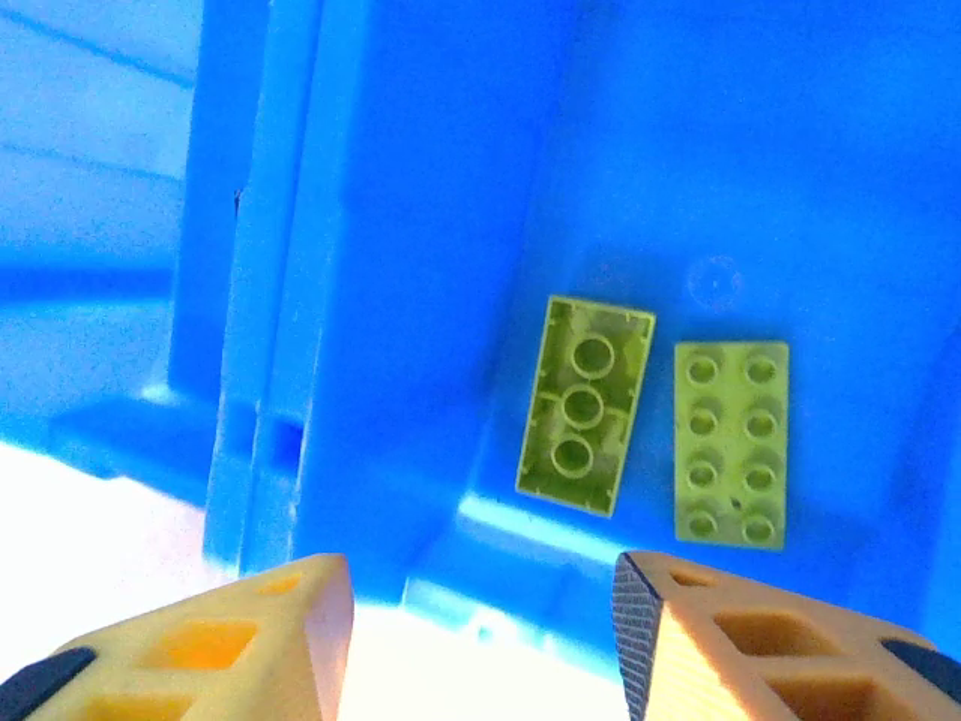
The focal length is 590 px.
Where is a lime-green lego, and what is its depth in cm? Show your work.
Pixel: (595, 344)
Edges: (562, 502), (603, 305)
Span in pixels = sqrt((603 - 562)^2 + (502 - 305)^2) = 201 px
Real span ≈ 6.2 cm
Depth = focal length * real span / span in pixels = 590 * 6.2 / 201 = 18.2 cm
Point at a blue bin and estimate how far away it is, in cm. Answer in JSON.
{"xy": [412, 168], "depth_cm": 12.0}
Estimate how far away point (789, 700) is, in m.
0.06
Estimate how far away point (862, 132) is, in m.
0.17
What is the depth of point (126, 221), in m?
0.23
